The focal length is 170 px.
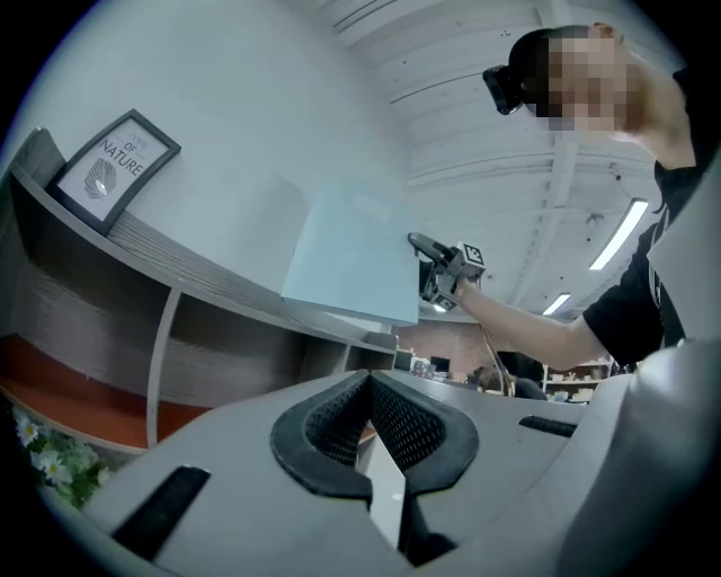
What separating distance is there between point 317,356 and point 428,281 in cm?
31.5

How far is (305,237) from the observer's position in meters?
0.288

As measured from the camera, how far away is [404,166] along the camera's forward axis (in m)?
1.032

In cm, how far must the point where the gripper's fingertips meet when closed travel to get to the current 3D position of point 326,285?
19.1

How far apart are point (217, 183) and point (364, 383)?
16.45 inches

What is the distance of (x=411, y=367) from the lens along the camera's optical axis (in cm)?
245.7

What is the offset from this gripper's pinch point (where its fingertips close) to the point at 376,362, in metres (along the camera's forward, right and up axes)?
(0.459, 0.038, -0.208)

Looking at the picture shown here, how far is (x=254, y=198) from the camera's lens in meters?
0.308

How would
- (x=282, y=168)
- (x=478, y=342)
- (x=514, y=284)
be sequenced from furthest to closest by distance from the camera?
(x=478, y=342)
(x=514, y=284)
(x=282, y=168)

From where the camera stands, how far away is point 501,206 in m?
1.479

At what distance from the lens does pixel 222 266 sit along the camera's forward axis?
0.868 ft

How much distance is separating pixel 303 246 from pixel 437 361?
5177mm

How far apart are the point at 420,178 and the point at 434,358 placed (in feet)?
15.209

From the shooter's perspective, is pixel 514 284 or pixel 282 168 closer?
pixel 282 168

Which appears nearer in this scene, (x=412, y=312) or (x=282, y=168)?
(x=412, y=312)

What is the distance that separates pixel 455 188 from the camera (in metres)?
1.505

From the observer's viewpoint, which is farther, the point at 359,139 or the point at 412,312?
the point at 359,139

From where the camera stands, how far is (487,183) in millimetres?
1307

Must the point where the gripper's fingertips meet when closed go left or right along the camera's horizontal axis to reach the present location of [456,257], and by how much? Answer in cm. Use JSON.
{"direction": "right", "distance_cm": 18.7}

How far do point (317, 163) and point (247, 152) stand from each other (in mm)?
215

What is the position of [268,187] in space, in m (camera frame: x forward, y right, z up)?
(0.333, -0.221, 0.234)

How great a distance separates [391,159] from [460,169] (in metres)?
0.934

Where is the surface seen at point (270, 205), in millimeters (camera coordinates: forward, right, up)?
(342, -214, 190)

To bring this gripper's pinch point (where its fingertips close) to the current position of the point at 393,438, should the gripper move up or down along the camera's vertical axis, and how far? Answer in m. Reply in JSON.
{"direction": "down", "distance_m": 0.033}

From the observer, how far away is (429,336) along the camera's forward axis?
5.080 metres

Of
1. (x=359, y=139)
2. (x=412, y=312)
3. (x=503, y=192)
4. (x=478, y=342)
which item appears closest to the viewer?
(x=412, y=312)

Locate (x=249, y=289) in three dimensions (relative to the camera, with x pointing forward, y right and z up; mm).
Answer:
(305, -229, -2)
